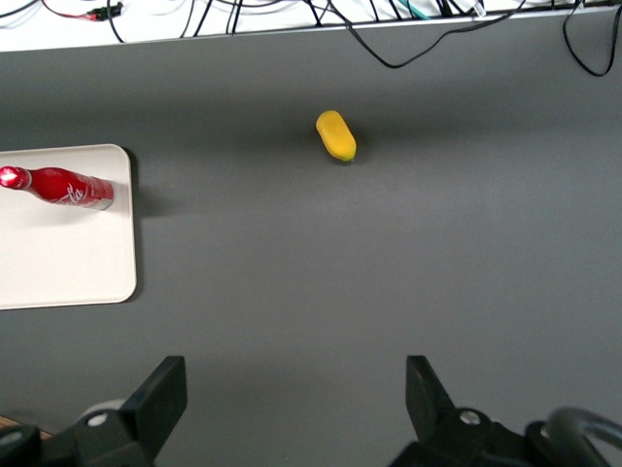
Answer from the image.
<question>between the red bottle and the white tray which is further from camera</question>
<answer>The white tray is the farther one.</answer>
